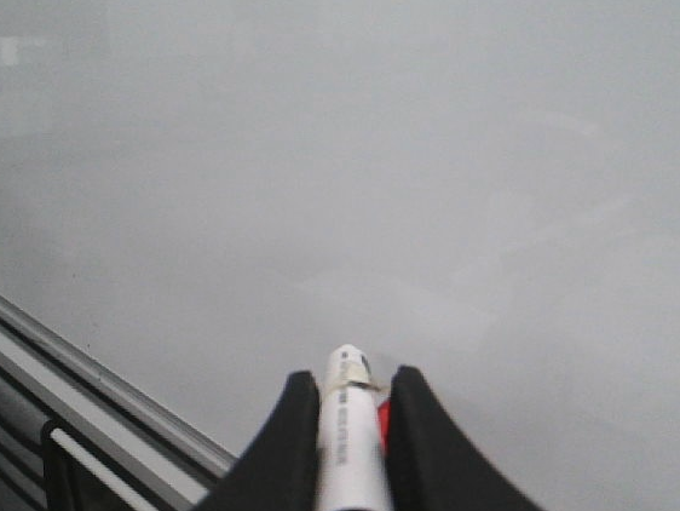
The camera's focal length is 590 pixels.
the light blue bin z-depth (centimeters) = No light blue bin in view.
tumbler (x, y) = Tumbler not visible.
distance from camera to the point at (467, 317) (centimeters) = 22.6
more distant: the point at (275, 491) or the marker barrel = marker barrel
